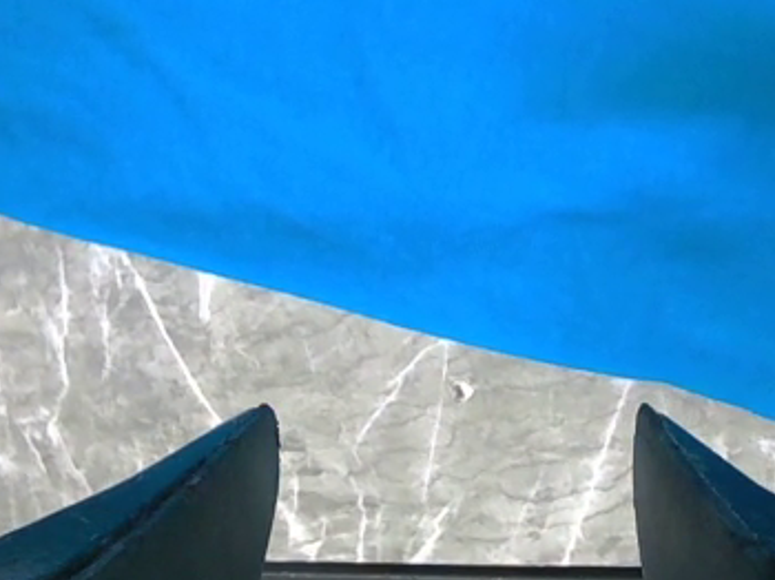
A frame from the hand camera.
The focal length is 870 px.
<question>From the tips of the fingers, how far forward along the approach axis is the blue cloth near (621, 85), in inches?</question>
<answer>3.5 inches.</answer>
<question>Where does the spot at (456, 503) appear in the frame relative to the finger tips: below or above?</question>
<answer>Below.</answer>
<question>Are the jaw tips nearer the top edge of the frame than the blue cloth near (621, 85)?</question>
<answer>No.</answer>
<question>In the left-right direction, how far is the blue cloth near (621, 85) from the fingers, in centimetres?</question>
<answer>Right by 3.6 centimetres.</answer>
